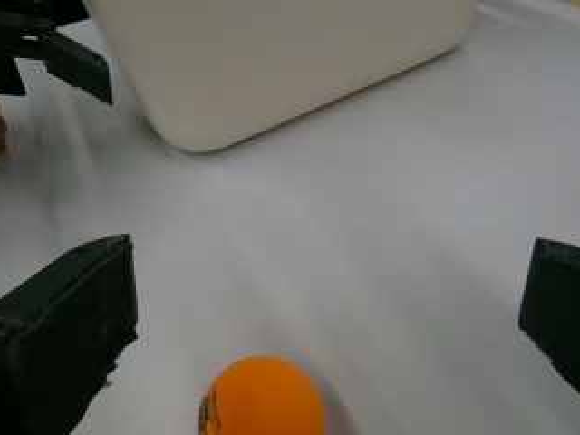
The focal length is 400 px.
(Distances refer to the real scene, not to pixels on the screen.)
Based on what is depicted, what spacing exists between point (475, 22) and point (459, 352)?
0.957ft

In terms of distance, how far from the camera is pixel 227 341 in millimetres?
166

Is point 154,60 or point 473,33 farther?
point 473,33

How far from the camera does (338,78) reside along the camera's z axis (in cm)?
24.5

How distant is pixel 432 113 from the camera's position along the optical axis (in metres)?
0.253

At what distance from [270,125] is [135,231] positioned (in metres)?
0.102

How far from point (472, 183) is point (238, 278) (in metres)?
0.133

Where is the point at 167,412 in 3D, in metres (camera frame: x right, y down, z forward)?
(-0.047, 0.075, 0.150)

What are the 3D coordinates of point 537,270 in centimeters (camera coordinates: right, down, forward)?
(5.1, 1.1, 8.2)

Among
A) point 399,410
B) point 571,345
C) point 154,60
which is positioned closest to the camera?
point 571,345

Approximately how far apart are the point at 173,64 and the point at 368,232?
128mm

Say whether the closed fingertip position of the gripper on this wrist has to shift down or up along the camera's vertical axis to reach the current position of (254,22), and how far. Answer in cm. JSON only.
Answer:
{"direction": "up", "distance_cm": 10.3}

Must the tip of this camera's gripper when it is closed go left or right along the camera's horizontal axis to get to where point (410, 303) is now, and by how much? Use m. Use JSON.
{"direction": "right", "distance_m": 0.044}

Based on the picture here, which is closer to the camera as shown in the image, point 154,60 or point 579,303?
point 579,303

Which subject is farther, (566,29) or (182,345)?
(566,29)

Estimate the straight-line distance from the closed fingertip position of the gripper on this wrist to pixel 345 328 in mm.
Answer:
68

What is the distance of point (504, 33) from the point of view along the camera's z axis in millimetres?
313

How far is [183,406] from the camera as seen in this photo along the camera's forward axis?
0.494 ft

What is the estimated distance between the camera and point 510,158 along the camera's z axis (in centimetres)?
22.0

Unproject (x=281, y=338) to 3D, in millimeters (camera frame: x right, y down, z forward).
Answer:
(-3, 50, 165)

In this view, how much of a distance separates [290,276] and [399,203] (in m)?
0.070

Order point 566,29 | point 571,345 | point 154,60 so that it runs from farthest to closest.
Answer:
point 566,29, point 154,60, point 571,345

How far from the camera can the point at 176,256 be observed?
198 millimetres

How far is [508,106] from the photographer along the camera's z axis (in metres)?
0.252

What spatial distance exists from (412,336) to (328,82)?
15.8cm

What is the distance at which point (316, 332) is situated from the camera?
0.165 metres

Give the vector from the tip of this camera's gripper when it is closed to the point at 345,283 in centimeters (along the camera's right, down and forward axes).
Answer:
(1.7, 2.3, 6.6)
